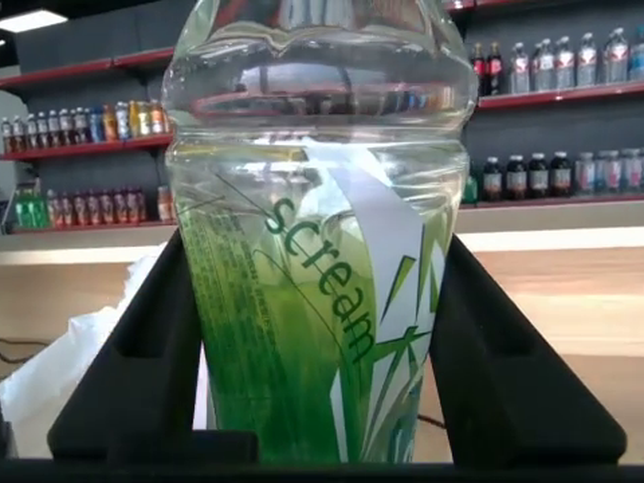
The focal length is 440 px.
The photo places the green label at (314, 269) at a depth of eight centimetres.
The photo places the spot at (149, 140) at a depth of two hundred one centimetres.
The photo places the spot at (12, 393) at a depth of thirty-two centimetres.
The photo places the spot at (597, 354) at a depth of fifty-three centimetres.
